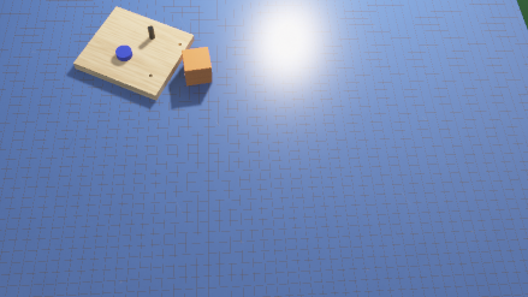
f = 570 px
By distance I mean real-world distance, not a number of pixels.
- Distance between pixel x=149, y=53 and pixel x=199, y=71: 0.10 meters
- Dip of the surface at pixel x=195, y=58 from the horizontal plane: 0 deg
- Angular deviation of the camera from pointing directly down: 27 deg
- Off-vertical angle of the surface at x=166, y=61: 89 deg
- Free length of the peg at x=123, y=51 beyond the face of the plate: 0.01 meters
